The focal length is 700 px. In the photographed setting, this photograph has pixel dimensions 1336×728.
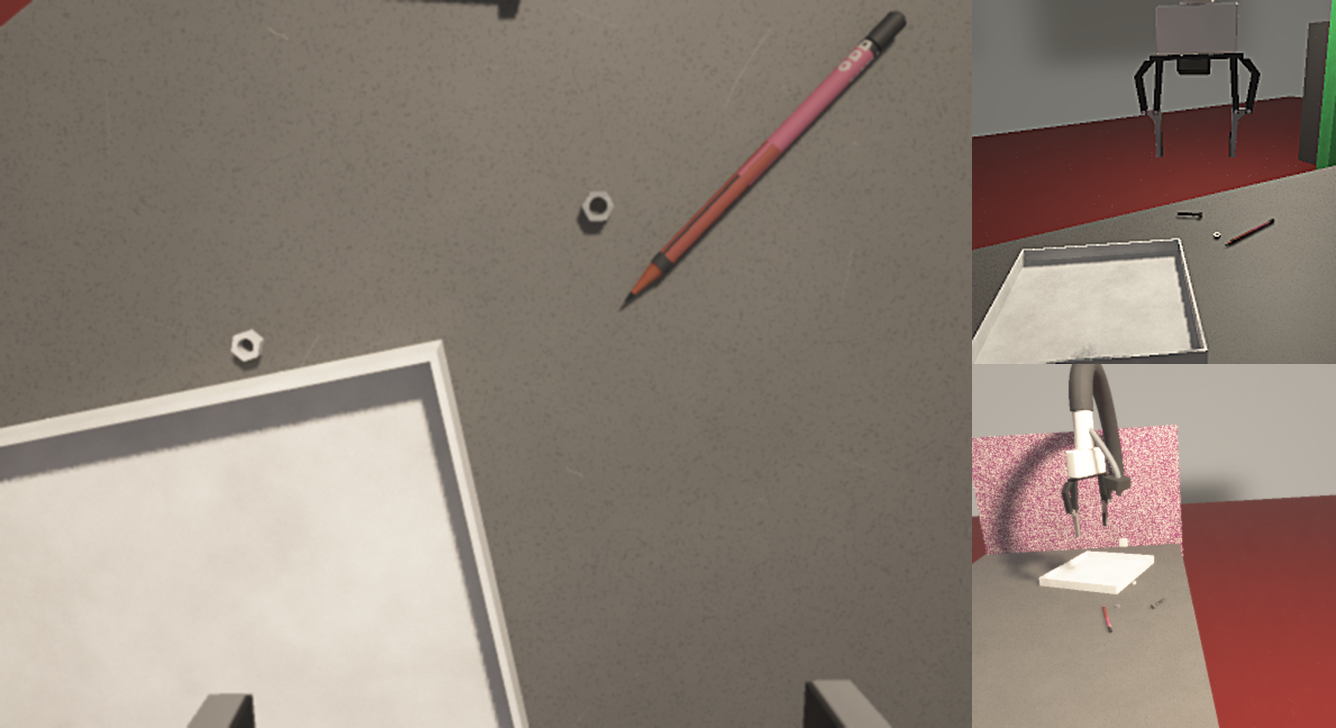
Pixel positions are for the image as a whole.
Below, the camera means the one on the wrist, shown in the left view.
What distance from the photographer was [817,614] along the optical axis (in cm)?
28.0

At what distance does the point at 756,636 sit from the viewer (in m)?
0.28

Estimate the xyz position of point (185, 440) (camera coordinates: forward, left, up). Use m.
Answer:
(0.267, 0.114, -0.029)

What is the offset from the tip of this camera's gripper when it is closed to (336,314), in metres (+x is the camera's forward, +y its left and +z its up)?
(0.148, 0.062, 0.074)

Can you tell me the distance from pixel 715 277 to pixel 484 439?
10.3 centimetres

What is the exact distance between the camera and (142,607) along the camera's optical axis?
28.3 cm

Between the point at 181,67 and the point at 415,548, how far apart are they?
0.19 metres

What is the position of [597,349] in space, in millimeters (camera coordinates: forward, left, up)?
(259, -41, 5)

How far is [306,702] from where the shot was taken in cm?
29.0

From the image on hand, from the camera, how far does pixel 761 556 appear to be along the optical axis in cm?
27.5

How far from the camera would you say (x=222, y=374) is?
26.4cm

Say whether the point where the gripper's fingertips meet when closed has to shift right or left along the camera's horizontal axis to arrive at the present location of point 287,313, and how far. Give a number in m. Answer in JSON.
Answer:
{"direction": "left", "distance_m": 0.080}

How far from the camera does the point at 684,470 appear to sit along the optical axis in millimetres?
268

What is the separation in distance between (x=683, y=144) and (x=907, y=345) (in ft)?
0.36

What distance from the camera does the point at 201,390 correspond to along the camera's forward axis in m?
0.26

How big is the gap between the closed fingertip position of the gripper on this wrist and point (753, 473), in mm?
185

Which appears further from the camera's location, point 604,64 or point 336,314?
point 336,314

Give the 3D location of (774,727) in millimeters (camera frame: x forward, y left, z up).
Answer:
(291, -120, -151)

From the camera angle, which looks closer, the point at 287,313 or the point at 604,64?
the point at 604,64

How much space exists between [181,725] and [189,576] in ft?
0.23

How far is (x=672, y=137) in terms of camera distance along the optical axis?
0.793 ft

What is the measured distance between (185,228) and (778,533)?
250 millimetres

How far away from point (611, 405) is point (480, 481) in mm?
58
